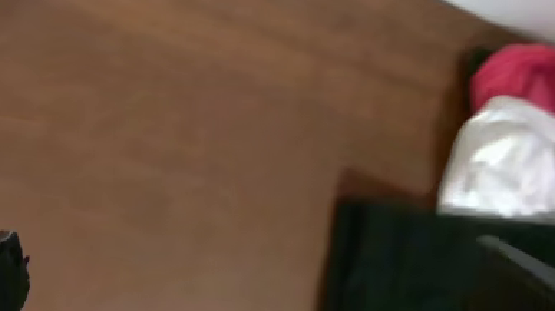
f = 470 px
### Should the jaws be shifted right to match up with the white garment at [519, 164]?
Yep.

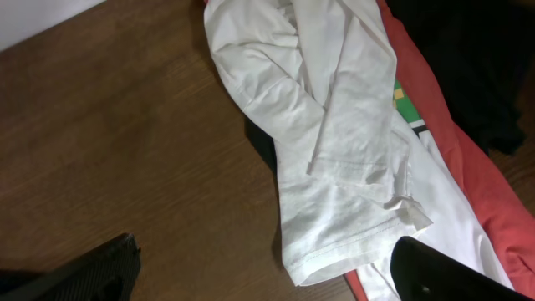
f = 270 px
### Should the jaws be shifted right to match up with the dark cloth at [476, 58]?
Yep.

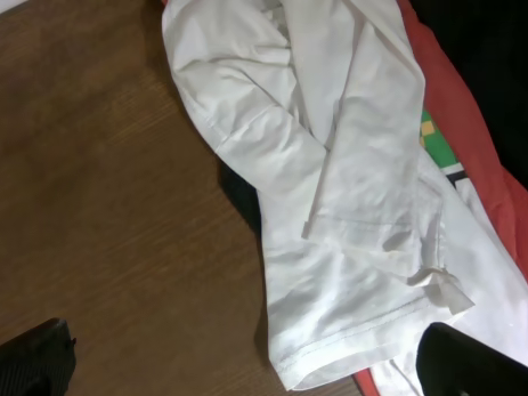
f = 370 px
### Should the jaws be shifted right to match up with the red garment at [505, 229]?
Yep.

